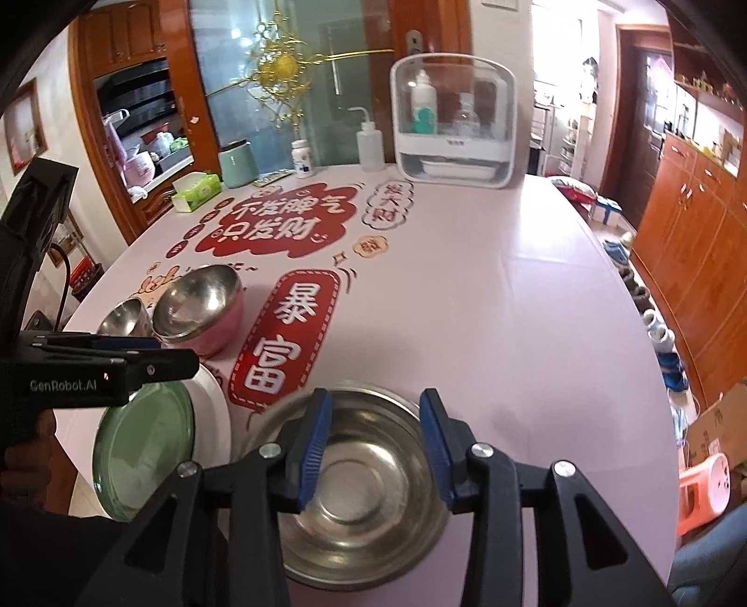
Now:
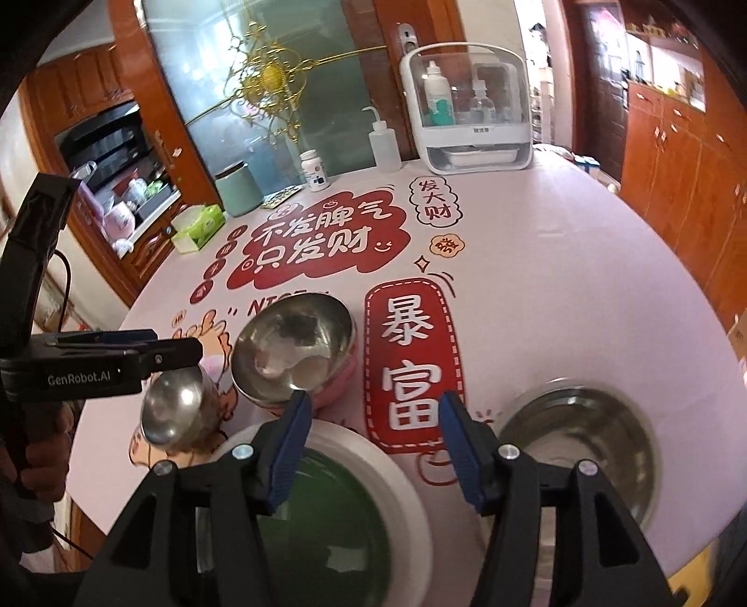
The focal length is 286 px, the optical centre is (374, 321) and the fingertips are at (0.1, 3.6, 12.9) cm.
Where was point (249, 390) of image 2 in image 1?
[157, 327]
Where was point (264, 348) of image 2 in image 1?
[181, 301]
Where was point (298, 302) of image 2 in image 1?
[209, 272]
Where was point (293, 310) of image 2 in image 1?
[204, 277]
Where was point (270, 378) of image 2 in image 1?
[178, 323]
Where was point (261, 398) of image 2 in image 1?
[160, 333]
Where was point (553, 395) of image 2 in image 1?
[349, 393]
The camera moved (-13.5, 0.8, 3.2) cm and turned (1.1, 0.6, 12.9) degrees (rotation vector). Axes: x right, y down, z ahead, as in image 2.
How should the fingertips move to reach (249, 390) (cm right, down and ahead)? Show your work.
In image 1: (157, 327)
Lens distortion: too large to triangulate
Depth by eye ≈ 21.9 cm
Right of the camera ≈ -10.6 cm
Down from the camera ≈ 5.8 cm
Offset = (right, down, depth) − fingertips = (-10.6, 5.8, 21.9) − (0.1, 3.6, 12.9) = (-10.7, 2.2, 9.0) cm
Between the fingers? no
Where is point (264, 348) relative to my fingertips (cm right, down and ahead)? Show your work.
In image 1: (181, 301)
Lens distortion: too large to triangulate
Depth by eye ≈ 26.0 cm
Right of the camera ≈ -10.7 cm
Down from the camera ≈ 2.6 cm
Offset = (right, down, depth) − fingertips = (-10.7, 2.6, 26.0) − (0.1, 3.6, 12.9) = (-10.8, -1.0, 13.1) cm
Between the fingers? no
